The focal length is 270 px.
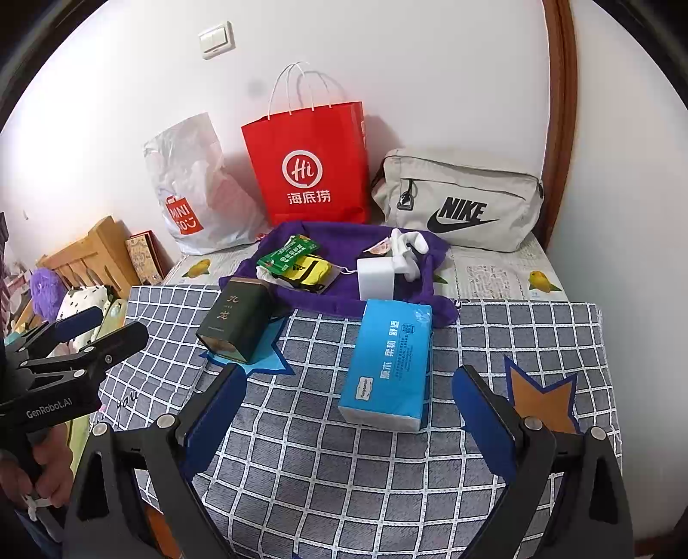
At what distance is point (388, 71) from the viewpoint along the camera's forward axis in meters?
0.419

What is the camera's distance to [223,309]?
1.199 ft

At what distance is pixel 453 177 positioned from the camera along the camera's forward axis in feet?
1.460

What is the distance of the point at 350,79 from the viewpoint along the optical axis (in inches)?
17.32

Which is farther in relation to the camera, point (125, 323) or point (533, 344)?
point (125, 323)

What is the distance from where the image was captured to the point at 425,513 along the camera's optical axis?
19.2cm

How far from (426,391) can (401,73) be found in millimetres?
609

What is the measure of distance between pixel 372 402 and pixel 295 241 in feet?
1.120

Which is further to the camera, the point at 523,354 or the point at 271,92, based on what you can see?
the point at 271,92

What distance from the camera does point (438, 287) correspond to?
1.424 feet

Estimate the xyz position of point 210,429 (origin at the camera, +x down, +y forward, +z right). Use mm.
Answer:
(48, 74, -48)

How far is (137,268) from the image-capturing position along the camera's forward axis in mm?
807

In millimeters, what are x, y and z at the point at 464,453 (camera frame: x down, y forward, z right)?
(179, 235, 128)

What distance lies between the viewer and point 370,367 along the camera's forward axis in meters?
0.282

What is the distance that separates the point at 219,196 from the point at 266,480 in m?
0.519

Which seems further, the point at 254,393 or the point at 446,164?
the point at 446,164

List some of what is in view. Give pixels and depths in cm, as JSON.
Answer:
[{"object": "blue tissue pack", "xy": [389, 366], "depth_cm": 27.9}, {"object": "purple cloth", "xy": [357, 241], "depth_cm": 53.7}, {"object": "checked cloth", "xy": [336, 482], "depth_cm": 24.3}]

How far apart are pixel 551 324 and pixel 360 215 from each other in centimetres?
42.9
